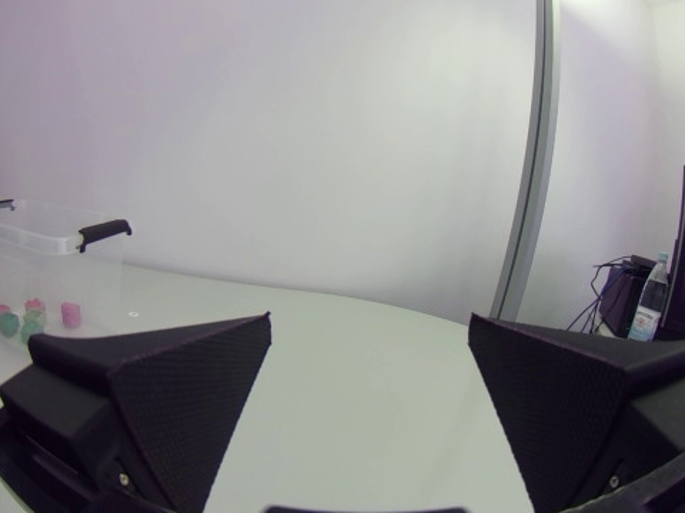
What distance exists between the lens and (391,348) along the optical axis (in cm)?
57.8

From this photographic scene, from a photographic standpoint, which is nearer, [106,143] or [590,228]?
[106,143]

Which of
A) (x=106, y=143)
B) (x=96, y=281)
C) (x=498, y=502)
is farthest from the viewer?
(x=106, y=143)

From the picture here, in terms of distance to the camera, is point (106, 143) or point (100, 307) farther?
point (106, 143)

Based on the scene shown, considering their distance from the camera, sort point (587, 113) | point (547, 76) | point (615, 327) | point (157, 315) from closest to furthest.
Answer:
point (157, 315) < point (547, 76) < point (615, 327) < point (587, 113)

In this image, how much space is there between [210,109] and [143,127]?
18.7 cm

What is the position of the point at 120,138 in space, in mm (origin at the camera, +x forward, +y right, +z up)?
(649, -577, 287)

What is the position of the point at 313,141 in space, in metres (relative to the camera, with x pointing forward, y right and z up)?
(0.755, -0.075, 0.278)

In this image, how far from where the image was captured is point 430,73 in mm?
761

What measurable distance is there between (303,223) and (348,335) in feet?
1.049

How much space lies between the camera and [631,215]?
1.081 meters

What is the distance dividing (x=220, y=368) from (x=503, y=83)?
1052mm

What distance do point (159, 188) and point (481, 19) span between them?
105.0 centimetres

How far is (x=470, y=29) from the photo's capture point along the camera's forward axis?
2.441 ft

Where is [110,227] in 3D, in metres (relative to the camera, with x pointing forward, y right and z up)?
(0.323, -0.286, 0.031)

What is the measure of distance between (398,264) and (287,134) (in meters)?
0.447

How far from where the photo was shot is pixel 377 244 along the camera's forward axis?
33.31 inches

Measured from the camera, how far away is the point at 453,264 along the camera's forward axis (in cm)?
90.4

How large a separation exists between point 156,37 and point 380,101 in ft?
2.104

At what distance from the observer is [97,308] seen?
38.0cm

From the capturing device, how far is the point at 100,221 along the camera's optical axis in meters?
0.385

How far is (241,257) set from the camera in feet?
2.569

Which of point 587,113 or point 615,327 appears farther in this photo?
point 587,113
